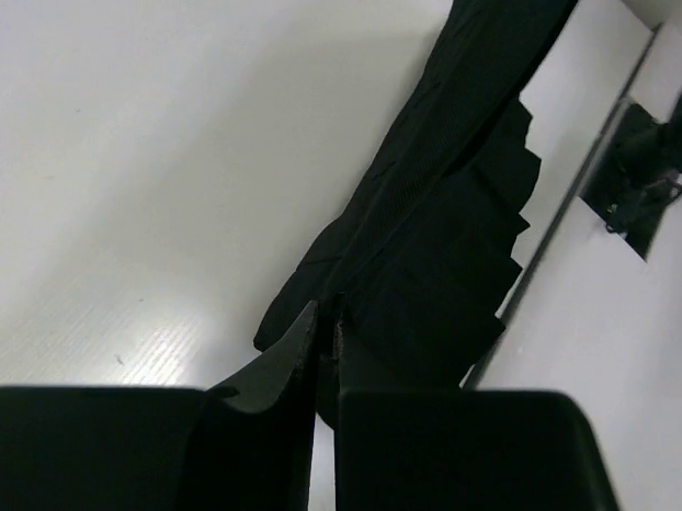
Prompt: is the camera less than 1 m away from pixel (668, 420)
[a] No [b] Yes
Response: b

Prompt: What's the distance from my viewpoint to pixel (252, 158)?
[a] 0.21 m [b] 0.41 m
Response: b

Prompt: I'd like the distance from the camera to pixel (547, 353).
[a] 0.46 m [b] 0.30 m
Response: a

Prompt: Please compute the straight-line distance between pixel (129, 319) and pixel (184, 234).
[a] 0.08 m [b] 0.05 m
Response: a

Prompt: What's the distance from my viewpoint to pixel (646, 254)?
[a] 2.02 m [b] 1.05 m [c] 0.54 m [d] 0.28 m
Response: c

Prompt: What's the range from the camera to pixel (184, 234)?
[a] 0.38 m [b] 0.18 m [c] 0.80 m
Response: a

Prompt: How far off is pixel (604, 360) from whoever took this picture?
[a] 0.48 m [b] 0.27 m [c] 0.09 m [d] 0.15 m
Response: a

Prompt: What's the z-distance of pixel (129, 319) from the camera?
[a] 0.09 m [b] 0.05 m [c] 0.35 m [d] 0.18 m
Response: c

